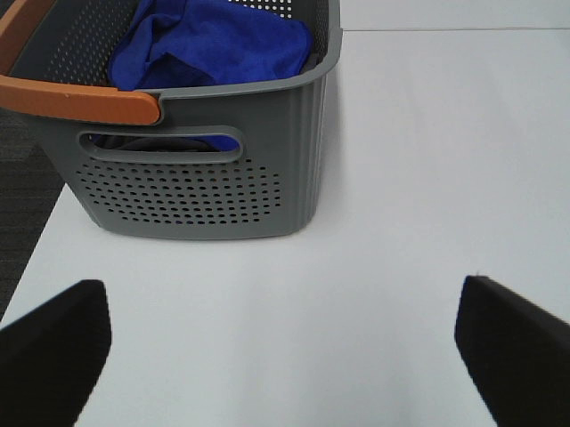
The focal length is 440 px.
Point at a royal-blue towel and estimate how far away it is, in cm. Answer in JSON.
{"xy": [209, 44], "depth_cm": 52.5}
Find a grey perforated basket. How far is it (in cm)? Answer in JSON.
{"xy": [196, 192], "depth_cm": 36.9}
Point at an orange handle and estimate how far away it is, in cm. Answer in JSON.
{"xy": [80, 98], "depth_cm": 28.4}
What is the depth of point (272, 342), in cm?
36.9
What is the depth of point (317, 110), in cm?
32.4
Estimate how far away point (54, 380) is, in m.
0.094
